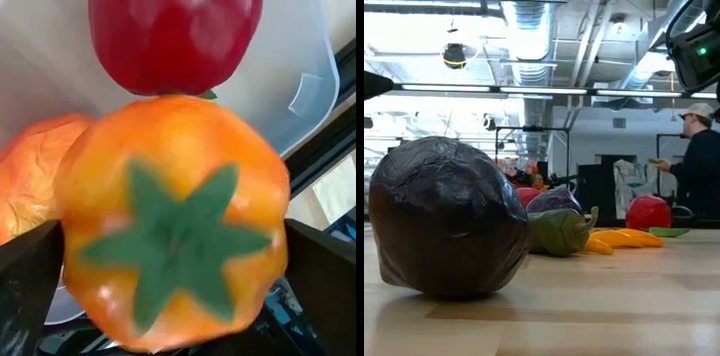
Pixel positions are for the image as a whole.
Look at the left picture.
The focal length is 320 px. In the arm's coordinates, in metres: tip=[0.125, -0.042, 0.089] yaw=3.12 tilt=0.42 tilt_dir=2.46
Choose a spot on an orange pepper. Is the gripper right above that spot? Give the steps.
Orange pepper: at (173, 218)
Going straight down, the gripper lands at: (103, 119)
Error right in the picture: about -0.007 m (measured parallel to the ground, though from here the point appears right of the landing spot)
Error up in the picture: about 0.023 m (measured parallel to the ground, though from here the point appears below the landing spot)
Picture right, in the arm's axes = (cos(yaw), sin(yaw)) = (cos(3.12), sin(3.12)) = (-1.000, 0.022)
Picture up, in the arm's axes = (-sin(yaw), cos(yaw)) = (-0.022, -1.000)
Move = error right * picture right + error up * picture up = -0.007 * (-1.000, 0.022) + 0.023 * (-0.022, -1.000) = (0.006, -0.023) m
New position = tip + move = (0.125, -0.042) + (0.006, -0.023) = (0.131, -0.065) m
Length of the move = sqrt(0.006^2 + (-0.023)^2) = 0.024 m
Lined up (within 0.02 m)? 0.024 >= 0.02, so no
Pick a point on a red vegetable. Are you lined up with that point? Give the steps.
Red vegetable: at (174, 40)
Going straight down, the gripper lands at: (103, 119)
Error right in the picture: about 0.013 m
Error up in the picture: about 0.055 m
Picture right, in the arm's axes = (cos(yaw), sin(yaw)) = (cos(3.12), sin(3.12)) = (-1.000, 0.022)
Picture up, in the arm's axes = (-sin(yaw), cos(yaw)) = (-0.022, -1.000)
Move = error right * picture right + error up * picture up = 0.013 * (-1.000, 0.022) + 0.055 * (-0.022, -1.000) = (-0.014, -0.055) m
New position = tip + move = (0.125, -0.042) + (-0.014, -0.055) = (0.111, -0.097) m
Length of the move = sqrt((-0.014)^2 + (-0.055)^2) = 0.057 m
Lined up (within 0.02 m)? 0.057 >= 0.02, so no
